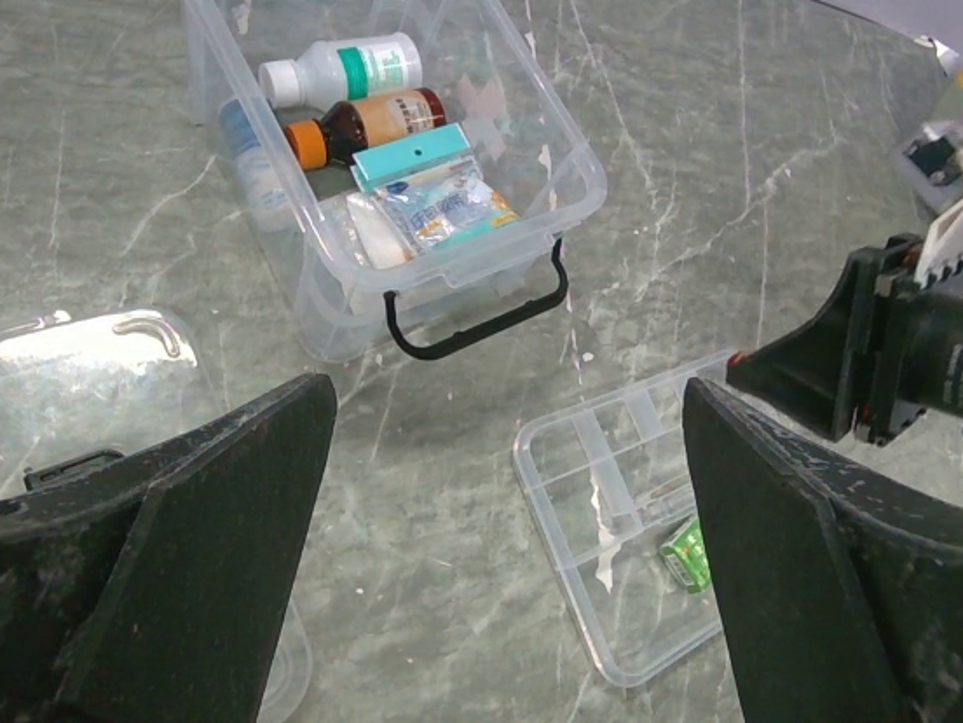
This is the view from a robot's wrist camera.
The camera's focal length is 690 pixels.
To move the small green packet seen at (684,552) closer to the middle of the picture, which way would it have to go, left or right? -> left
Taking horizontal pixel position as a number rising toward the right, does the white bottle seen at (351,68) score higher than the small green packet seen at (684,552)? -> no
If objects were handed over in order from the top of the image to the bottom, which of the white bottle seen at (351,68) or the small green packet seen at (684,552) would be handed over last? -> the small green packet
